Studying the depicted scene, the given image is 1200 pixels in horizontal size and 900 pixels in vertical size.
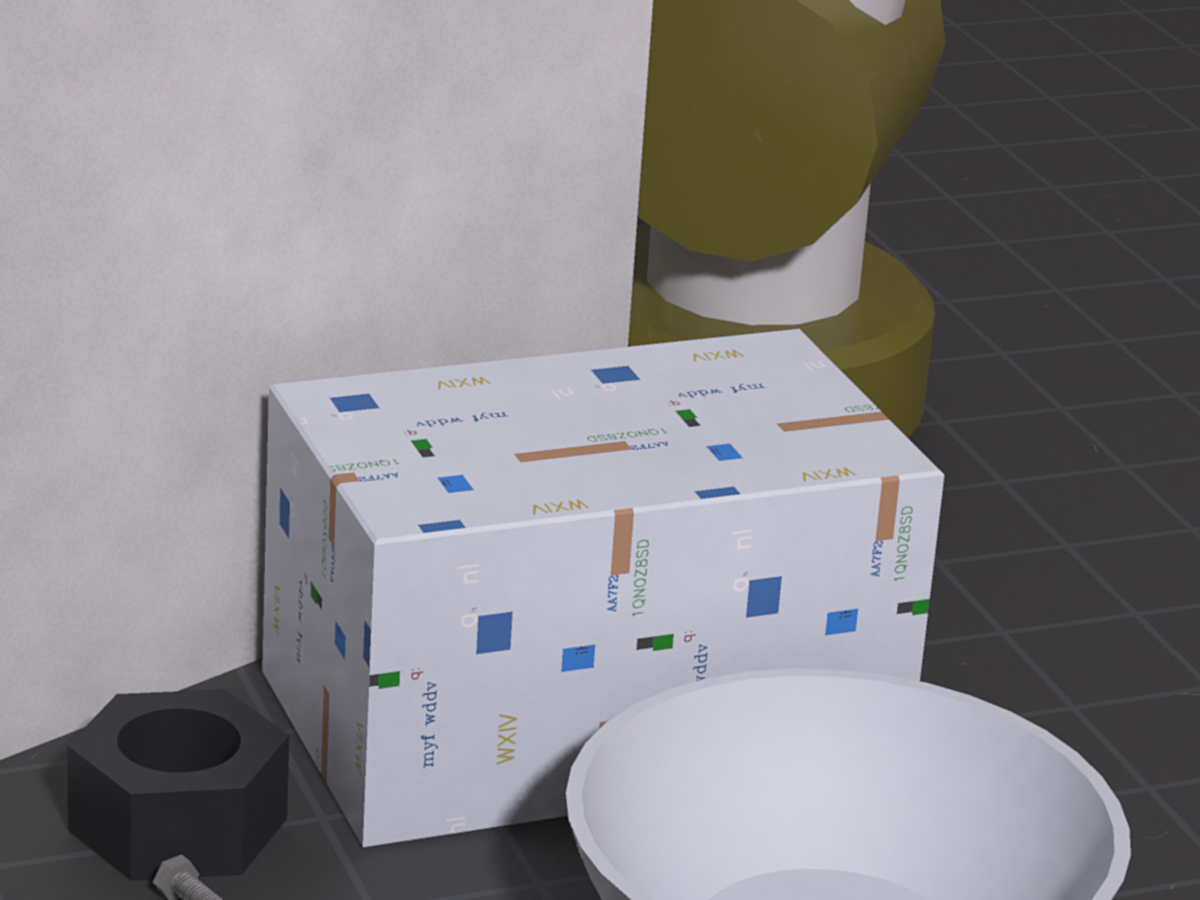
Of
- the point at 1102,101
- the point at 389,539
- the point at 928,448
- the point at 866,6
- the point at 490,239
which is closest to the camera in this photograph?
the point at 389,539

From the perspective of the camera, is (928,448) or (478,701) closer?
(478,701)

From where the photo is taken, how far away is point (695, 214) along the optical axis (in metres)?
0.849

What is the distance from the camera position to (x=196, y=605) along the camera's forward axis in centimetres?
75.9

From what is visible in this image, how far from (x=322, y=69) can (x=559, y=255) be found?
93 mm

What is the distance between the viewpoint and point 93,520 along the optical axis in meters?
0.728

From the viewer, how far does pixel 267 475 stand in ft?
2.462

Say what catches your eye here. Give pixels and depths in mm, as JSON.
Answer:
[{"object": "box", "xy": [571, 559], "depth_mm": 700}]

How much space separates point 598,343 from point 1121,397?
6.93 inches

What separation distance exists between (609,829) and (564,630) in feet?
0.148

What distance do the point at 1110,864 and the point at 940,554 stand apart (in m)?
0.191

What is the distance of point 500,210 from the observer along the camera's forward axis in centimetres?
78.0

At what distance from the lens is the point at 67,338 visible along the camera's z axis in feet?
2.313

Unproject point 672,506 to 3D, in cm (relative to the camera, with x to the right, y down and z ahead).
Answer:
(1.4, 1.1, 70.3)

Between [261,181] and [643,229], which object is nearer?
[261,181]

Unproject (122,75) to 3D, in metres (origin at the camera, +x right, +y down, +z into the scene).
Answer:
(-0.093, -0.073, 0.690)

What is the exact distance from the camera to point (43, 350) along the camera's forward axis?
70.2 cm

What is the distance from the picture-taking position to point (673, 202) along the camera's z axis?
2.788 ft
